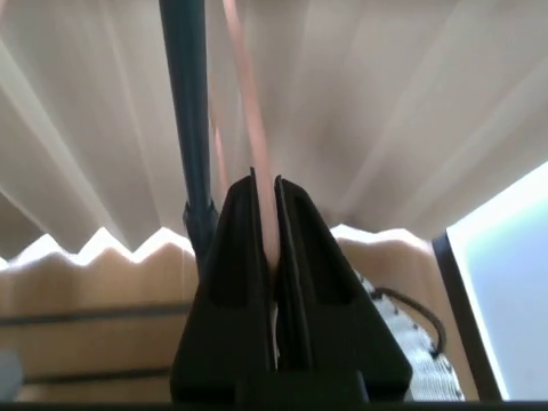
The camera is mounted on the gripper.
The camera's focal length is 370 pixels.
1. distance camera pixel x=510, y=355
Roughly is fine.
98 cm
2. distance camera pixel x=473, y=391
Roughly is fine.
106 cm
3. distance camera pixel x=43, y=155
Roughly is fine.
65 cm
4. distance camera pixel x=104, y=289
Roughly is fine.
98 cm
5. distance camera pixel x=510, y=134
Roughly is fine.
81 cm
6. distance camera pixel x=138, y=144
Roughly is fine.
68 cm
